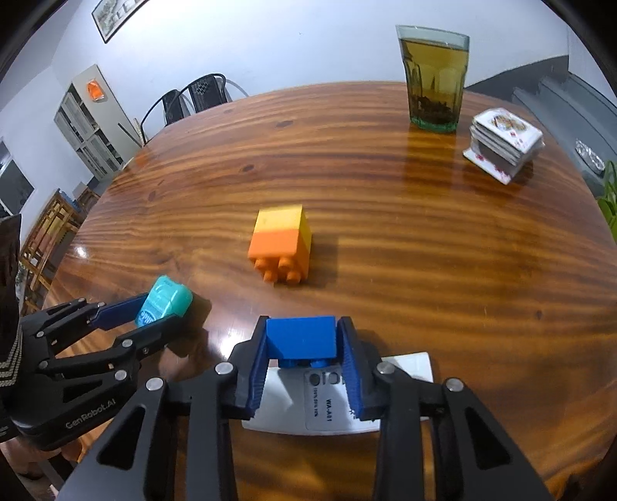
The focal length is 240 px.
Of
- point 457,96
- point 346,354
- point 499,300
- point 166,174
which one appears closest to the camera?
point 346,354

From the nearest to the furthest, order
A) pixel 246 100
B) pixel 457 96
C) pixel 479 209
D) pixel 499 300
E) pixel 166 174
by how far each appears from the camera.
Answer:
pixel 499 300
pixel 479 209
pixel 457 96
pixel 166 174
pixel 246 100

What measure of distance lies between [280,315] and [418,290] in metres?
0.091

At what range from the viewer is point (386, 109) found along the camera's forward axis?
0.274 meters

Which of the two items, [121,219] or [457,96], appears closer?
[457,96]

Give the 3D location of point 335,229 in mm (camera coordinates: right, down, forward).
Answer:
(24, -26, 178)

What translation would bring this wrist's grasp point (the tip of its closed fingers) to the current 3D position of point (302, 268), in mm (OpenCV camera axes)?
(-2, -34, 20)

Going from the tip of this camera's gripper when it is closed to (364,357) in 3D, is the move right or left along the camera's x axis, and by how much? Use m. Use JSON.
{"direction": "right", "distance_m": 0.022}

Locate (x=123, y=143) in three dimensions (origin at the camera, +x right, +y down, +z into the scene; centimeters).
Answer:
(-224.5, -149.3, 201.2)

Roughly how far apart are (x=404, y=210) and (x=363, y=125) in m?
0.159

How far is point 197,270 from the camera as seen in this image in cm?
19.0

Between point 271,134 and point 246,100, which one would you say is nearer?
point 271,134

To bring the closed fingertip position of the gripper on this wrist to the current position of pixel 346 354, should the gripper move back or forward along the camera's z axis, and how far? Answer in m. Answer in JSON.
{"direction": "back", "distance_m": 0.036}

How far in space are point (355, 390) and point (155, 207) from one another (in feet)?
1.060

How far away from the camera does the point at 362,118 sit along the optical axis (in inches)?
10.60

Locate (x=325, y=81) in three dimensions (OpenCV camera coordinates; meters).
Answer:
(0.153, -1.284, 1.307)

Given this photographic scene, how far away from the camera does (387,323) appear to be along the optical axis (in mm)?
132

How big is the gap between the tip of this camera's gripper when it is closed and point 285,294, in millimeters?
36

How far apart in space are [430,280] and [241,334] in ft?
0.426

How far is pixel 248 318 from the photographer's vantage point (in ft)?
0.509

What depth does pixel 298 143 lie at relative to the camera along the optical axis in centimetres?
26.2

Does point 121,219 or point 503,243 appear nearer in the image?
point 503,243

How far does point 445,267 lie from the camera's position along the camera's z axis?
0.140 metres

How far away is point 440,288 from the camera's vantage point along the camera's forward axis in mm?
134

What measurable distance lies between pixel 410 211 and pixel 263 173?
15.7cm

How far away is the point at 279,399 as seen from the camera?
4.11 inches

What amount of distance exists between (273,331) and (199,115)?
0.622m
